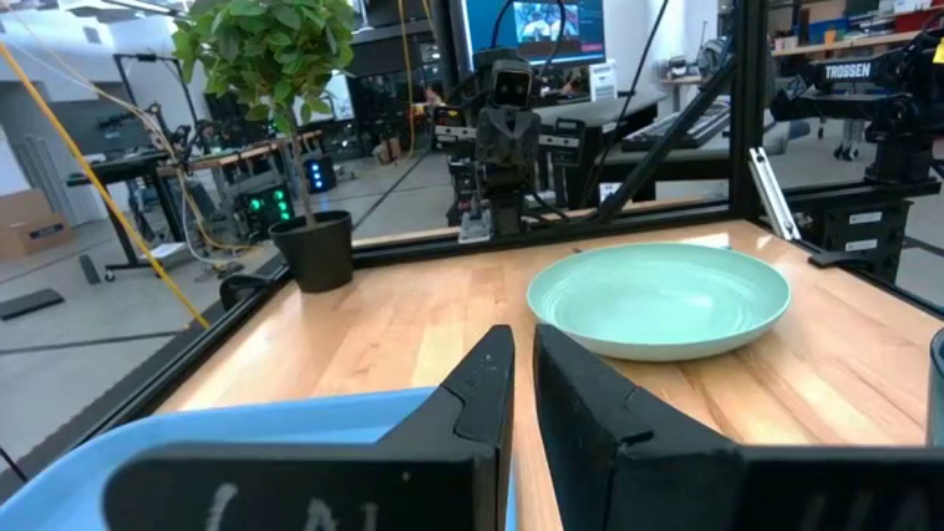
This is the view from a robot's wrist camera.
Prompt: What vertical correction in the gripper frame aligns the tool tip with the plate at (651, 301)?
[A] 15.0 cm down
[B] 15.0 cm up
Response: A

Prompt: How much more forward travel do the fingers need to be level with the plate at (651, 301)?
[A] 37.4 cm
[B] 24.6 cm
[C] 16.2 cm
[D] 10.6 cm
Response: A

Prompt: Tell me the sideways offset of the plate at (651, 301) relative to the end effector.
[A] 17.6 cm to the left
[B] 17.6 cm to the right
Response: B

